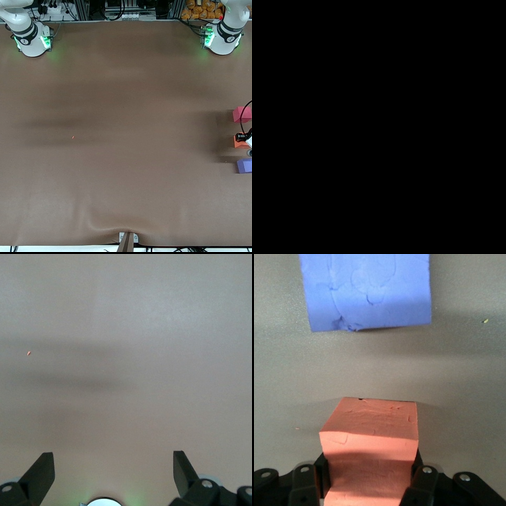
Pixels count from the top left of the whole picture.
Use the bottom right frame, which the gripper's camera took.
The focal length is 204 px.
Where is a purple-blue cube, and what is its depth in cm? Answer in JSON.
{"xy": [369, 288], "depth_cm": 9.5}
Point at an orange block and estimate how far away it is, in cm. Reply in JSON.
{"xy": [369, 430], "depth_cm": 12.6}
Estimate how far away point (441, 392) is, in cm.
16.9
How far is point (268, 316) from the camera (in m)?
0.158
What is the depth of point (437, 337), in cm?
15.7
